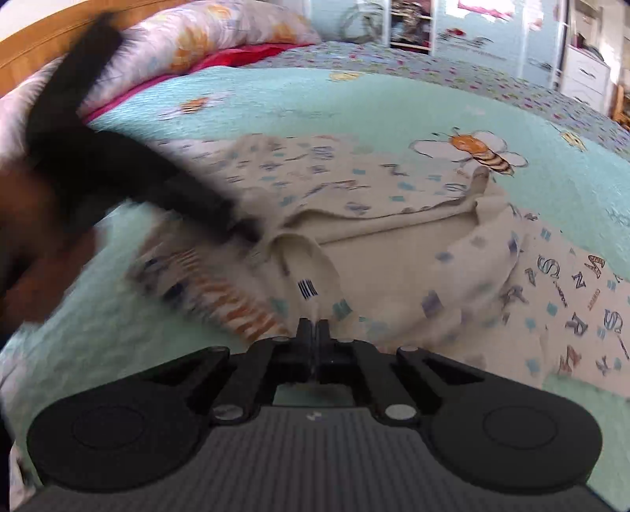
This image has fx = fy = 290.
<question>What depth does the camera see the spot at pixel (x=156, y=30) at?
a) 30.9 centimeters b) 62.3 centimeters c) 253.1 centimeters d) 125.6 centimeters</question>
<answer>b</answer>
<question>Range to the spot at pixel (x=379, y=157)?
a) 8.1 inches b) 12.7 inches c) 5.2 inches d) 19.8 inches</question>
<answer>b</answer>
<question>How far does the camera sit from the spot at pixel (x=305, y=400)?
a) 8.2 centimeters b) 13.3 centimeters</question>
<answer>b</answer>
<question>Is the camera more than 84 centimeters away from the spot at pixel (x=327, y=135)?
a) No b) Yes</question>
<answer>a</answer>
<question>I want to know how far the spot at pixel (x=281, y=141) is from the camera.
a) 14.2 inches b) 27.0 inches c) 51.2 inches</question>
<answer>a</answer>
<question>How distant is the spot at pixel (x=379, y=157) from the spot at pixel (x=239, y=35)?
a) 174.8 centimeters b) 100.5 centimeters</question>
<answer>b</answer>
